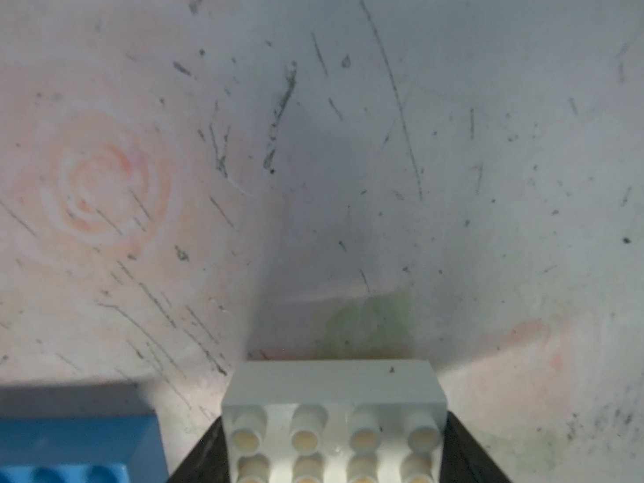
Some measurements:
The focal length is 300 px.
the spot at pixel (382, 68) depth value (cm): 8.5
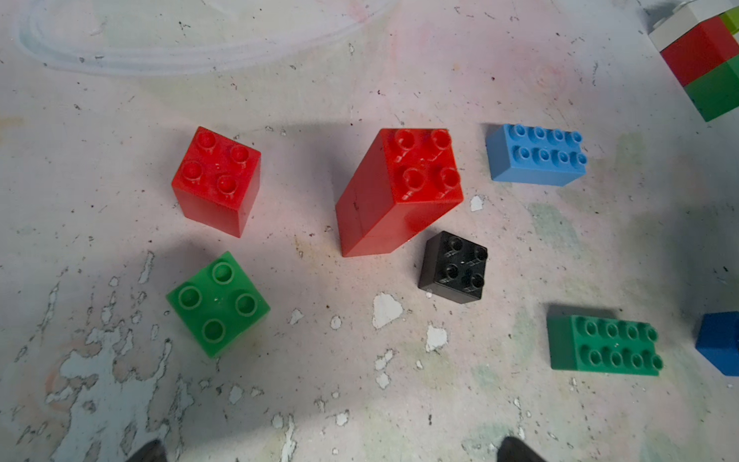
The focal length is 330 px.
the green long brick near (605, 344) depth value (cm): 22.4
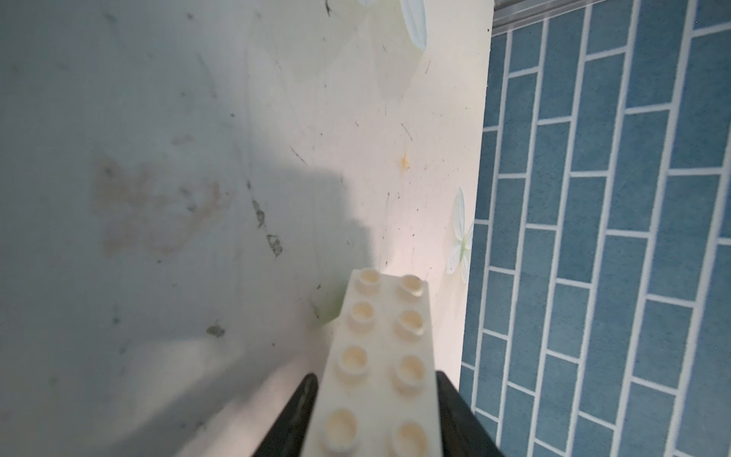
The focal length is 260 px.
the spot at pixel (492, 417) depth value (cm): 42.3
